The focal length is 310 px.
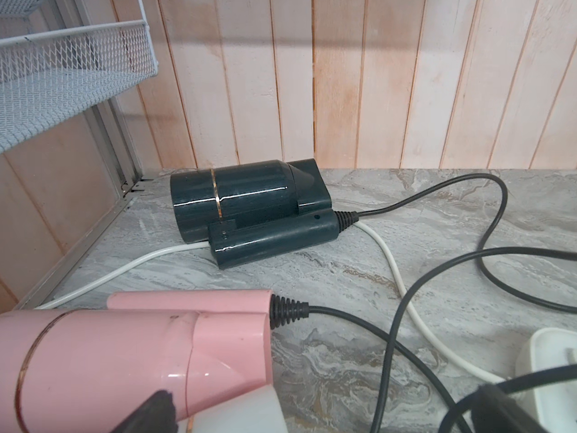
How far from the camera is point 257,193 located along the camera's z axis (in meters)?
0.293

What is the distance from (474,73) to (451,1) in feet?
0.290

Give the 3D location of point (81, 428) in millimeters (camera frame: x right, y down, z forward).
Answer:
(-102, 99, 162)

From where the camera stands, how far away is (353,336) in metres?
0.226

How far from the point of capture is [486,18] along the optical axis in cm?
35.2

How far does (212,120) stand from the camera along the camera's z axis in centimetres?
43.8

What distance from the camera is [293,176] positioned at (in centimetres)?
30.6

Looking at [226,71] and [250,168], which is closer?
[250,168]

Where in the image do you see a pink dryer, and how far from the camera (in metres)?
(99, 364), 0.163 metres

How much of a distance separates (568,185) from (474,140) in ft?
0.431

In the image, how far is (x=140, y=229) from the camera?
36.1 centimetres

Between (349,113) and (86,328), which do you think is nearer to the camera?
(86,328)

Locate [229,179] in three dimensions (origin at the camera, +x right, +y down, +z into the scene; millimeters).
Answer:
(-53, -31, 295)

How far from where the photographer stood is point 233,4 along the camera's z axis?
369mm

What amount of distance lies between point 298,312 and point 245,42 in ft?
1.033

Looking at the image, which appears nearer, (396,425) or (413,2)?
(396,425)

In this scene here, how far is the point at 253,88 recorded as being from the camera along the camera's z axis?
1.355ft

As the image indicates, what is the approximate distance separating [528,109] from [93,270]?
559 millimetres
